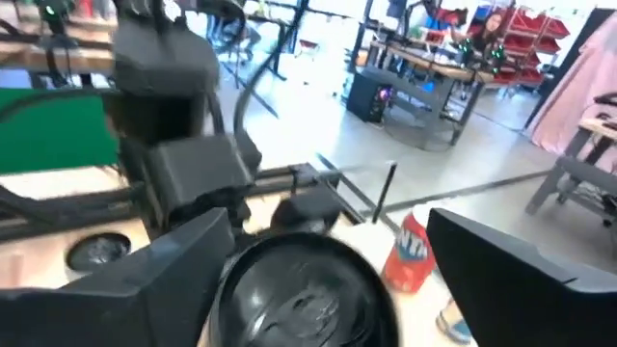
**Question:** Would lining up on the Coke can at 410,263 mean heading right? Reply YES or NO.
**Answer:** YES

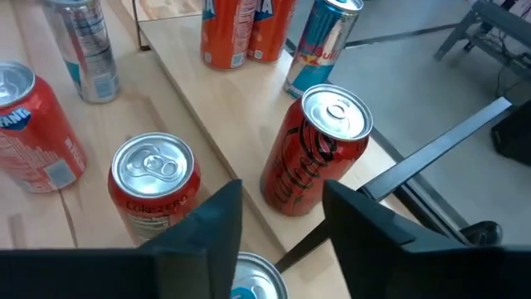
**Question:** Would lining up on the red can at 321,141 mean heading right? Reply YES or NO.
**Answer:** YES

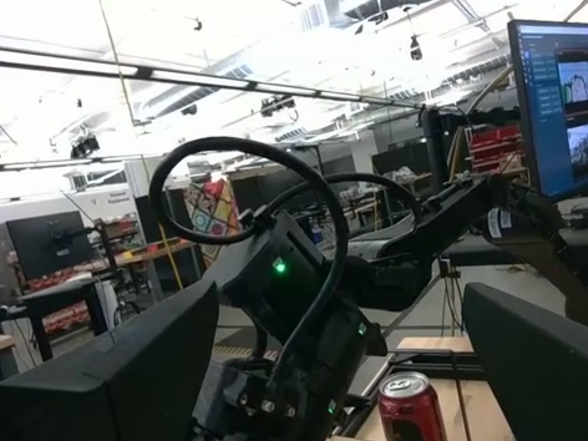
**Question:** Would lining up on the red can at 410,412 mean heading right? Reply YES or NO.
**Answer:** YES

